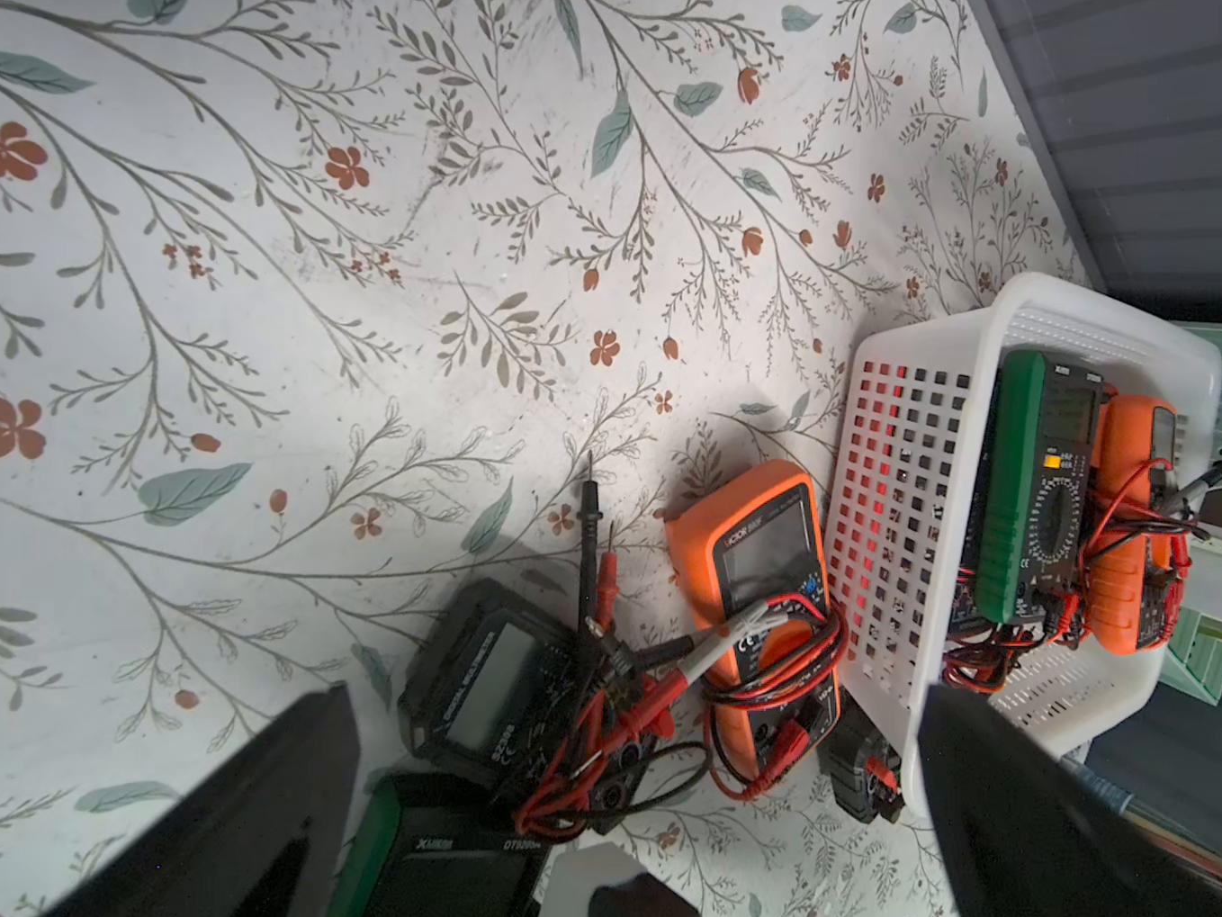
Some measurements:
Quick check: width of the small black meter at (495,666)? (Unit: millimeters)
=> approximately 61 millimeters
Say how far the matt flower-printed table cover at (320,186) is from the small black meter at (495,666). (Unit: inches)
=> approximately 7.3 inches
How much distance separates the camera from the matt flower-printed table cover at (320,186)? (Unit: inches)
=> approximately 8.5 inches
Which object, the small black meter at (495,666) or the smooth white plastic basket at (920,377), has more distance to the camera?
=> the smooth white plastic basket
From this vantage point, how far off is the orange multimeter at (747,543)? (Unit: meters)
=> approximately 0.301 meters
